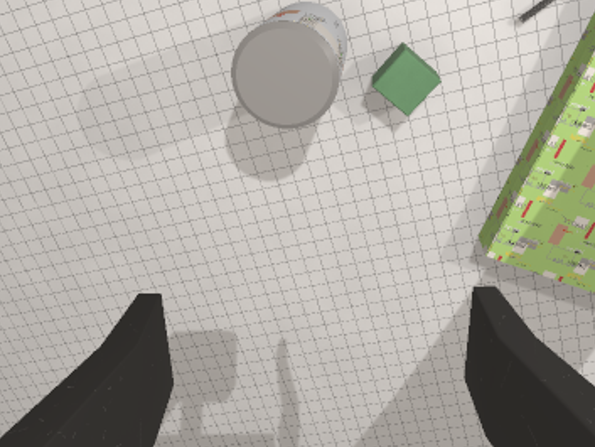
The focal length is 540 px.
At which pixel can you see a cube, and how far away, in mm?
[405, 80], 388 mm

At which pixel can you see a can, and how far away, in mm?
[290, 66], 309 mm

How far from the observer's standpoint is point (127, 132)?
0.477 meters

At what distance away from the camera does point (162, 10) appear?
0.421m

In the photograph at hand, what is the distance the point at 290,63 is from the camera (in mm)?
308

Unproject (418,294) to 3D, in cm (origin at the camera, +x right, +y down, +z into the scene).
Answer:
(11.6, 6.5, 51.8)

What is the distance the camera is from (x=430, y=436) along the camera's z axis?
60.2cm

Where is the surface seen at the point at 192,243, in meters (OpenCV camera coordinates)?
(-0.100, 0.017, 0.524)

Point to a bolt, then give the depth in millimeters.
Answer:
(548, 0), 374 millimeters

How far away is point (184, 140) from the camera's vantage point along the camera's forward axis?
0.473m

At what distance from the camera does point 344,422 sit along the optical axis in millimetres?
608

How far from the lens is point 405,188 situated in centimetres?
46.8

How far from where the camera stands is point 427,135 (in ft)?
1.453

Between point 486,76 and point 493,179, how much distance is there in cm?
9.0
